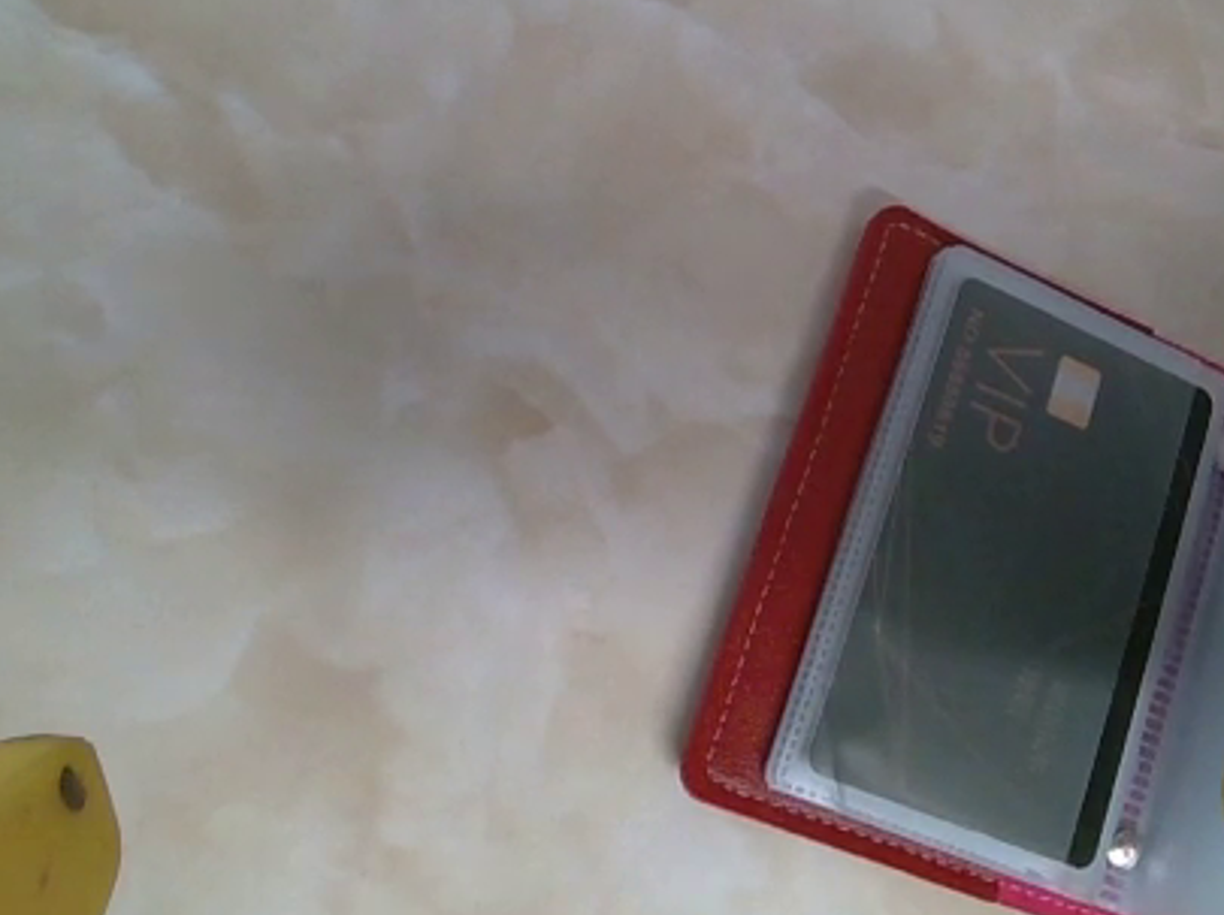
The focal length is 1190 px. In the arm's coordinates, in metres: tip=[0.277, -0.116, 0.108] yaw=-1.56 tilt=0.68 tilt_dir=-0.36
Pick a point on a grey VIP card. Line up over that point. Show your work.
Grey VIP card: pixel (977, 708)
Spot straight below the gripper: (524, 692)
Error right in the picture ~ 0.071 m
Error up in the picture ~ -0.003 m
Picture right, in the arm's axes = (cos(yaw), sin(yaw)) = (cos(-1.56), sin(-1.56)) = (0.011, -1.000)
Picture up, in the arm's axes = (-sin(yaw), cos(yaw)) = (1.000, 0.011)
Move = error right * picture right + error up * picture up = 0.071 * (0.011, -1.000) + (-0.003) * (1.000, 0.011) = (-0.002, -0.071) m
Target = tip + move = (0.277, -0.116) + (-0.002, -0.071) = (0.275, -0.187) m
Length of the move = sqrt((-0.002)**2 + (-0.071)**2) = 0.071 m
Lined up already (within 0.02 m)? 0.071 >= 0.02, so no
